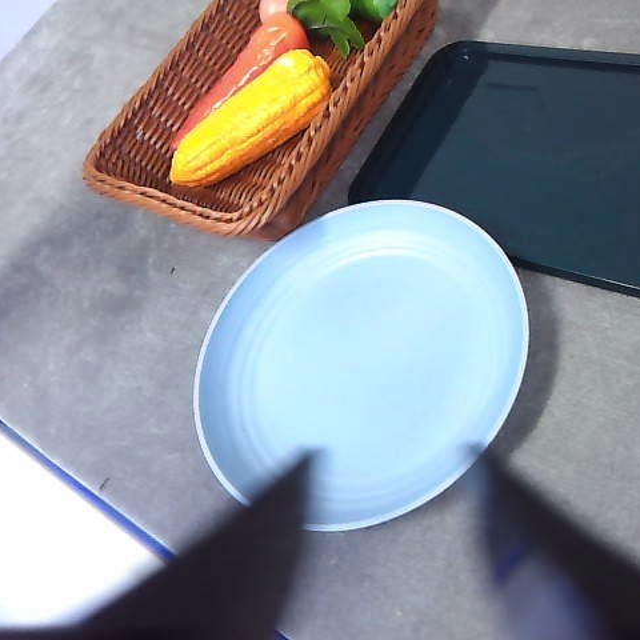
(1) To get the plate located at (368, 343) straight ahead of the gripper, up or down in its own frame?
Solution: down
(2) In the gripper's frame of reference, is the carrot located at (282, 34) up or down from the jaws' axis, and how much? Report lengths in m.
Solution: 0.108 meters up
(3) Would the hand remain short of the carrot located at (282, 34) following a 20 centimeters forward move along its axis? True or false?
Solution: true
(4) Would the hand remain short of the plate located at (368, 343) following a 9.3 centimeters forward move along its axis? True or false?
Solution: true
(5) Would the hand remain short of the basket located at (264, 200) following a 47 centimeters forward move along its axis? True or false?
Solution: false
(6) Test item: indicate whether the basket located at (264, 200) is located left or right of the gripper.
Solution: left
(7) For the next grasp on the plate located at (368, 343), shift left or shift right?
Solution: left
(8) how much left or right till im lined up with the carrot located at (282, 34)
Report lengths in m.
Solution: 0.085 meters left
